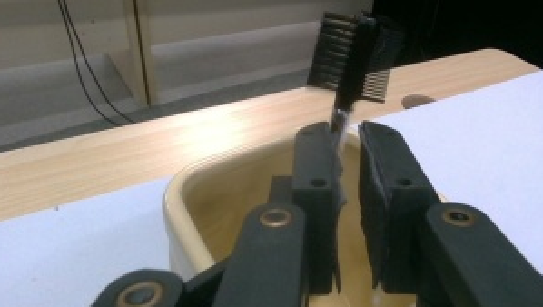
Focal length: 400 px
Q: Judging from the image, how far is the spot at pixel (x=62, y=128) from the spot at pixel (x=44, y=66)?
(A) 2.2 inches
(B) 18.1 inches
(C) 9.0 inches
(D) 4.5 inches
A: (C)
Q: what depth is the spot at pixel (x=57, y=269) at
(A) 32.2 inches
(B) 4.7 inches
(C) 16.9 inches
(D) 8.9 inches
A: (D)
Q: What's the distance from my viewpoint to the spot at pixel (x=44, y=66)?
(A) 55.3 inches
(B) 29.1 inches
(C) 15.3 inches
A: (A)
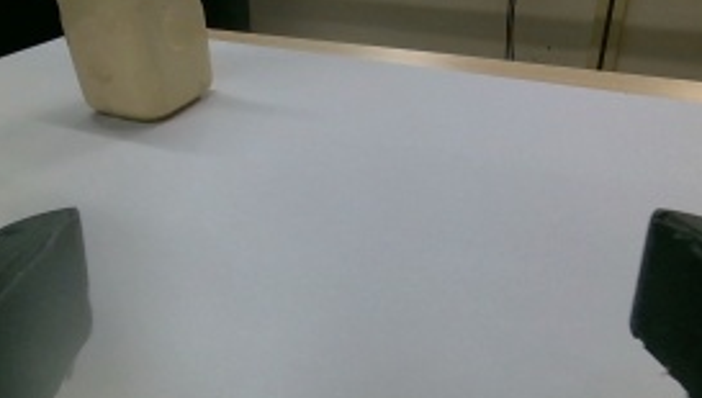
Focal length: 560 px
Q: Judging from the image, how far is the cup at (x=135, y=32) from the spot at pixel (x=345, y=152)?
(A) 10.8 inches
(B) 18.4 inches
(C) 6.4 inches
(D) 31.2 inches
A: (C)
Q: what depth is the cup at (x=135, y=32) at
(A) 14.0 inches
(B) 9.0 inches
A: (A)
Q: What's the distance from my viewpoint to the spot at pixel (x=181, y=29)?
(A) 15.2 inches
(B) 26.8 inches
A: (A)
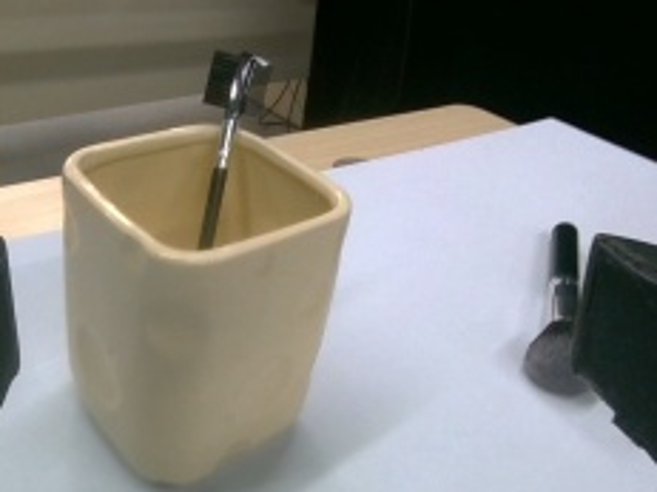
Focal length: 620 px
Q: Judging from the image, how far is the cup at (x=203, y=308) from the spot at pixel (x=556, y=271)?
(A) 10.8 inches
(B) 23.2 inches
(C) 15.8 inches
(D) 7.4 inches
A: (A)
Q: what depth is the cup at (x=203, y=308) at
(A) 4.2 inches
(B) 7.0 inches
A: (B)
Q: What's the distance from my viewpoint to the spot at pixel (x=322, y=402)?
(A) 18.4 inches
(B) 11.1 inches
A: (B)
